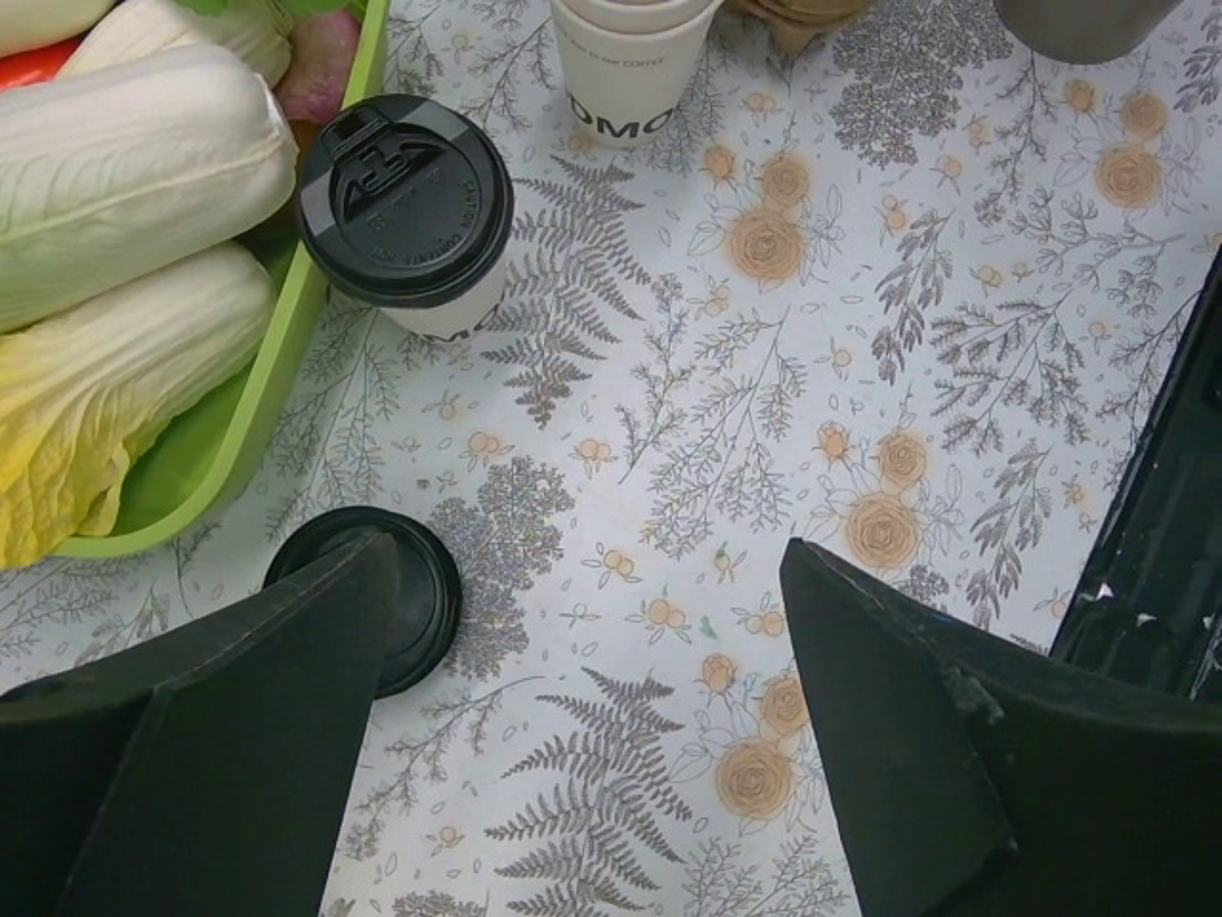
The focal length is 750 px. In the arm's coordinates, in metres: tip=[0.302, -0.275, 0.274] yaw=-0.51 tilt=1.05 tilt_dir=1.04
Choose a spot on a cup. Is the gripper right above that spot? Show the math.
Cup: pixel (625, 77)
Spot straight below the gripper: (581, 582)
Gap right in the picture ≈ 0.018 m
Gap up in the picture ≈ 0.236 m
Picture right, in the arm's axes = (cos(yaw), sin(yaw)) = (cos(-0.51), sin(-0.51)) = (0.873, -0.488)
Picture up, in the arm's axes = (-sin(yaw), cos(yaw)) = (0.488, 0.873)
Move = gap right · picture right + gap up · picture up = 0.018 · (0.873, -0.488) + 0.236 · (0.488, 0.873) = (0.131, 0.197) m
Goal = tip + move = (0.302, -0.275) + (0.131, 0.197) = (0.433, -0.078) m
Length of the move = √(0.131² + 0.197²) = 0.237 m
Lined up (within 0.02 m)? 0.237 ≥ 0.02, so no
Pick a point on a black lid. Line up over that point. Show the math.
Black lid: pixel (405, 190)
Spot straight below the gripper: (581, 582)
Gap right in the picture ≈ -0.074 m
Gap up in the picture ≈ 0.155 m
Picture right, in the arm's axes = (cos(yaw), sin(yaw)) = (cos(-0.51), sin(-0.51)) = (0.873, -0.488)
Picture up, in the arm's axes = (-sin(yaw), cos(yaw)) = (0.488, 0.873)
Move = gap right · picture right + gap up · picture up = -0.074 · (0.873, -0.488) + 0.155 · (0.488, 0.873) = (0.011, 0.171) m
Goal = tip + move = (0.302, -0.275) + (0.011, 0.171) = (0.313, -0.104) m
Length of the move = √(0.011² + 0.171²) = 0.171 m
Lined up already (within 0.02 m)? 0.171 ≥ 0.02, so no
